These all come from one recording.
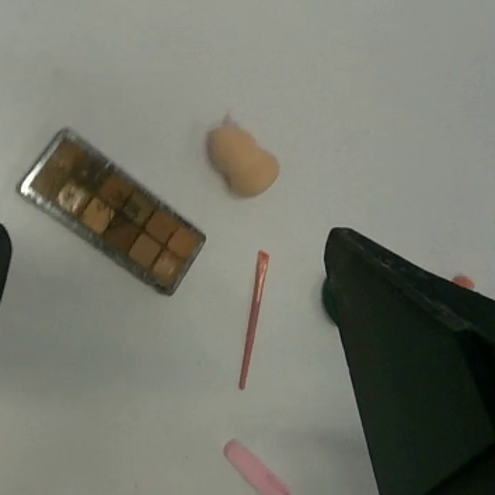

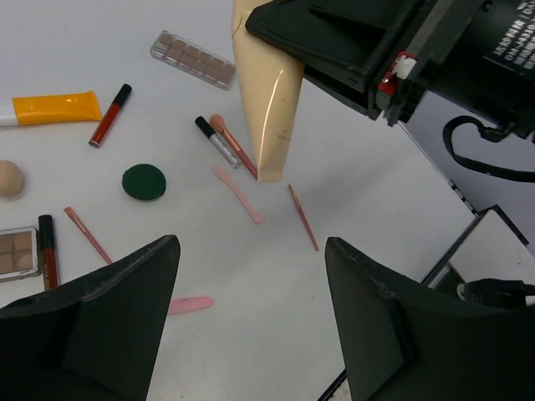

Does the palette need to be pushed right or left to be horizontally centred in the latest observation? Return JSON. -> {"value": "right"}
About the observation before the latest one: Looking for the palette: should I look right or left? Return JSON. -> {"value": "left"}
